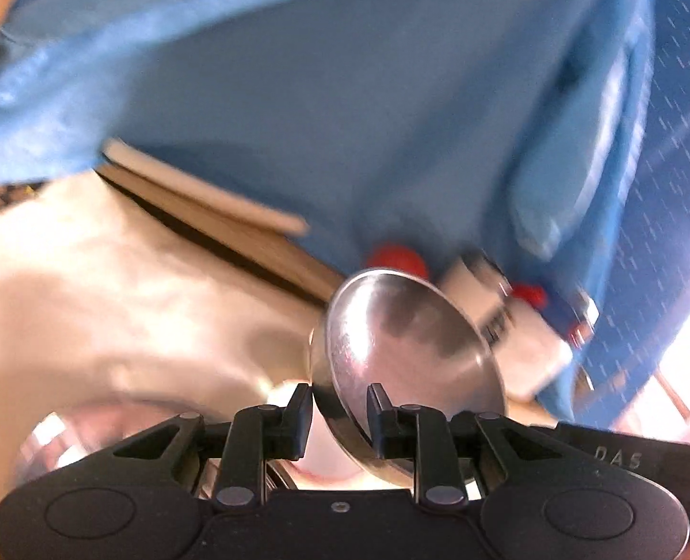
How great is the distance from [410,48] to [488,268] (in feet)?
0.822

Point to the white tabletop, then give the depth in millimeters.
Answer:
(98, 289), 251 millimeters

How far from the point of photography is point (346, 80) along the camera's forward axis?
331mm

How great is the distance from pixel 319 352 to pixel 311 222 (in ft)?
0.856

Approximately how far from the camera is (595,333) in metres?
0.502

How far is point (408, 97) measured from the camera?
0.342 meters

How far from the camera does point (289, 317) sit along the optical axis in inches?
15.07

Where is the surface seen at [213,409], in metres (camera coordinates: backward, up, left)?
(-0.235, -0.094, 0.097)

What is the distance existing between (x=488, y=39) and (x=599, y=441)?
15.23 inches

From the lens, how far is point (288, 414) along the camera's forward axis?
10.7 cm

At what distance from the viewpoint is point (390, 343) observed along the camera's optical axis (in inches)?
8.36

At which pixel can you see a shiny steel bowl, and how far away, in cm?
(408,341), 21.7 cm

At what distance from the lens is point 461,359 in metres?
0.217

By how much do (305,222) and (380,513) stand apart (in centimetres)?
36.3

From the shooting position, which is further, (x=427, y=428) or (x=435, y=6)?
(x=435, y=6)

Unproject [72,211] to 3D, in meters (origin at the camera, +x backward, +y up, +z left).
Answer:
(-0.287, 0.077, 0.282)

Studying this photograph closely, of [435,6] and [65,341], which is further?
[435,6]

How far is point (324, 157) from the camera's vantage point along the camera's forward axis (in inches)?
14.58

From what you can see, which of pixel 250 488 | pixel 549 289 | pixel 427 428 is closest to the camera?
pixel 250 488
